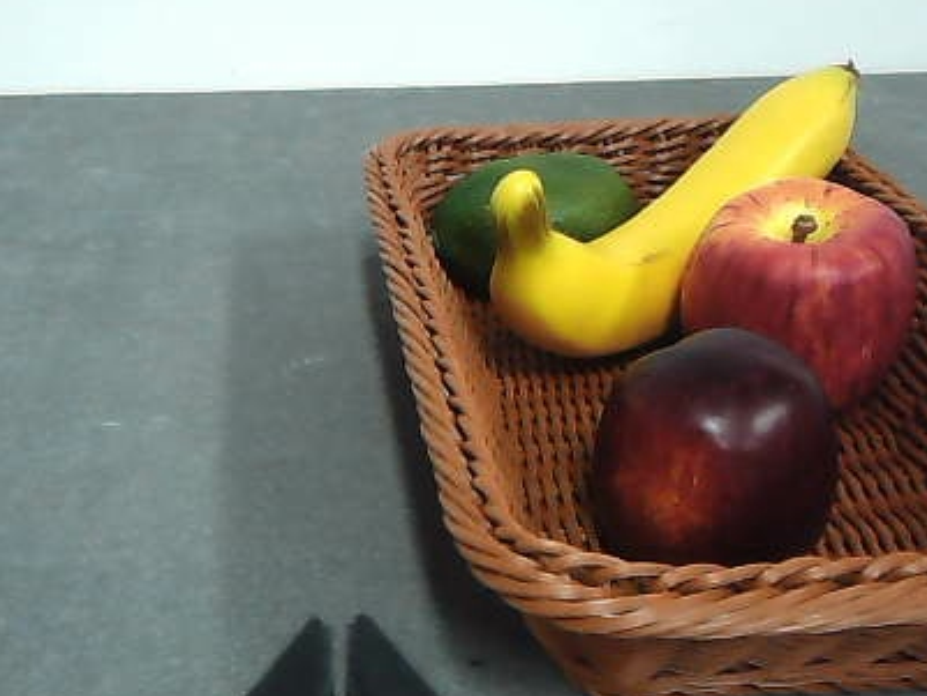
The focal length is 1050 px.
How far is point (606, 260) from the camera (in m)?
0.345
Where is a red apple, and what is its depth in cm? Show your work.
Location: (803, 283)
Edge pixels: (711, 229), (910, 332)
Apparent span = √((910 − 711)² + (332 − 229)²) = 224 px
True span ≈ 6.7 cm
Depth = focal length × true span ÷ apparent span = 1050 × 6.7 ÷ 224 = 31.4 cm
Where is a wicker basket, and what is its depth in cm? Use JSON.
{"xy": [784, 604], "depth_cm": 21.0}
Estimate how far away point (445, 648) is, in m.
0.279
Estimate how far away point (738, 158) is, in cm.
38.5
